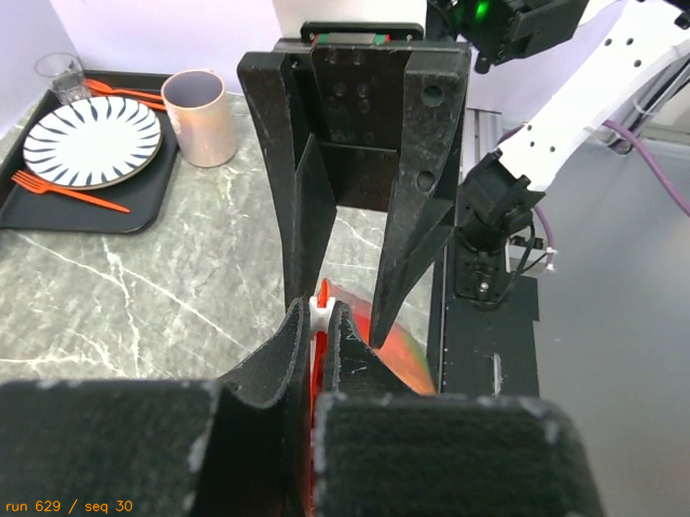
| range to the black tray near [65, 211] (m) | 0.60 |
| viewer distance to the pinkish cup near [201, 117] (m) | 0.58 |
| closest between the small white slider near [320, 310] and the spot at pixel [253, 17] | small white slider near [320, 310] |
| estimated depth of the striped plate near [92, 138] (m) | 0.67 |
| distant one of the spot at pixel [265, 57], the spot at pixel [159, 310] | spot at pixel [159, 310] |
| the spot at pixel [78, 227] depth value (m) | 0.58 |
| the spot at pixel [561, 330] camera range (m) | 0.54 |
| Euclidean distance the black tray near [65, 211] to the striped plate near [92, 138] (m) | 0.14 |
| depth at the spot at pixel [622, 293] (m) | 0.58 |
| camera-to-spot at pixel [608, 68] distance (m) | 0.40 |
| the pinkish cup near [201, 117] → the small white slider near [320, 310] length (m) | 0.53 |
